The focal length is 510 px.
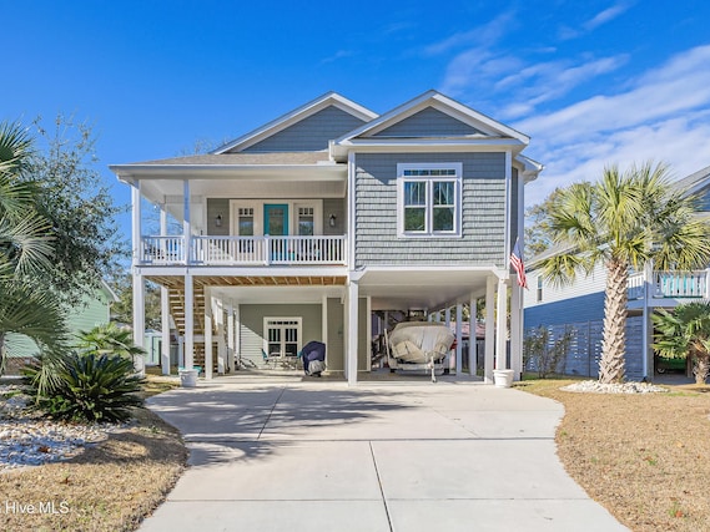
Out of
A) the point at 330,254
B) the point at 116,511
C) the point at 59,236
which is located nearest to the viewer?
the point at 116,511

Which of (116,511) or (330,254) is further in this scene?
(330,254)

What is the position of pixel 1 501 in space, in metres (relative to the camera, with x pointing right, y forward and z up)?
(-2.76, 4.00, -1.84)

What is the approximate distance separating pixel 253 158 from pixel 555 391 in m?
10.1

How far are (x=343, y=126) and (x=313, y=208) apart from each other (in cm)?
312

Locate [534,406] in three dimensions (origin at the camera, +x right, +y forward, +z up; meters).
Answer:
(3.36, 9.61, -2.64)

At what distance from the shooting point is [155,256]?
44.9ft

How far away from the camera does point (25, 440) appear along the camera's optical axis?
5.65 m

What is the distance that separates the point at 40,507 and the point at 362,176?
10.5m

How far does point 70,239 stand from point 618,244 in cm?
1186

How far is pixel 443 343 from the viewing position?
1575 centimetres

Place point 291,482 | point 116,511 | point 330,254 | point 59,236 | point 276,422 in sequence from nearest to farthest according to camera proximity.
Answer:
point 116,511
point 291,482
point 276,422
point 59,236
point 330,254

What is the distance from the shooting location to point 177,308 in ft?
55.0

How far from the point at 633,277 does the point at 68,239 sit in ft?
53.0

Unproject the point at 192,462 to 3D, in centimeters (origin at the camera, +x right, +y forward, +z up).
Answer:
(-180, 568, -218)

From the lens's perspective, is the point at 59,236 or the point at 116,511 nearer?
the point at 116,511

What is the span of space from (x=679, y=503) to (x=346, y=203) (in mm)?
12209

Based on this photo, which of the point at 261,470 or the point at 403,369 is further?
the point at 403,369

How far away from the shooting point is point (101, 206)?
10.9 m

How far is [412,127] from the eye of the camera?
44.6 feet

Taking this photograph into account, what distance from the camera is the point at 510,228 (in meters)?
13.7

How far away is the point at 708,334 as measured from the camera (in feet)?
44.8

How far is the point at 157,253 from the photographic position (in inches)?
540
